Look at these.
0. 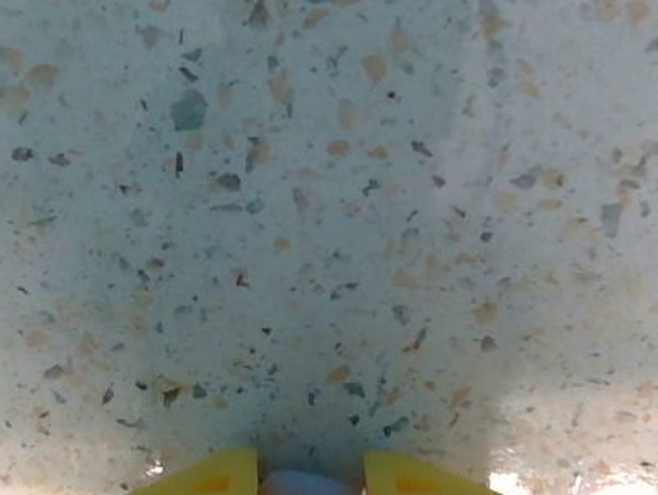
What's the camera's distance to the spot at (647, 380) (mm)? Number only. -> 89
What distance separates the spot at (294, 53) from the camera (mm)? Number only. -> 77
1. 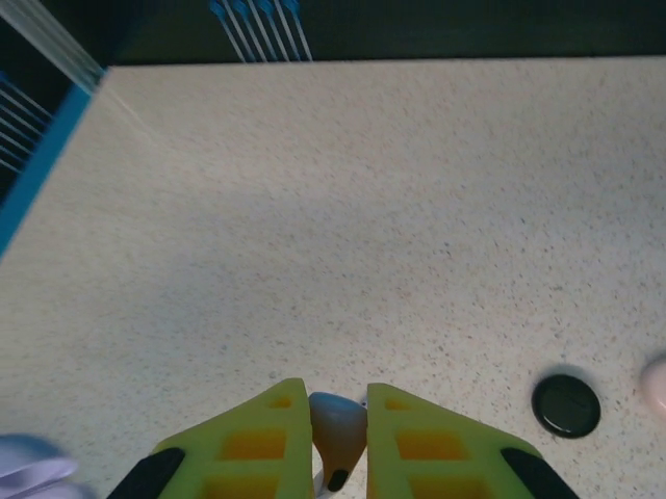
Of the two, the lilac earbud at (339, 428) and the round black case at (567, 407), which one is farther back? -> round black case
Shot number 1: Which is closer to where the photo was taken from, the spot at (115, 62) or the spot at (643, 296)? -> spot at (643, 296)
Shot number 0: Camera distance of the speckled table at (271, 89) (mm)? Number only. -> 78
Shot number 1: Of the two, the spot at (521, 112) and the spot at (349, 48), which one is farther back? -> spot at (349, 48)
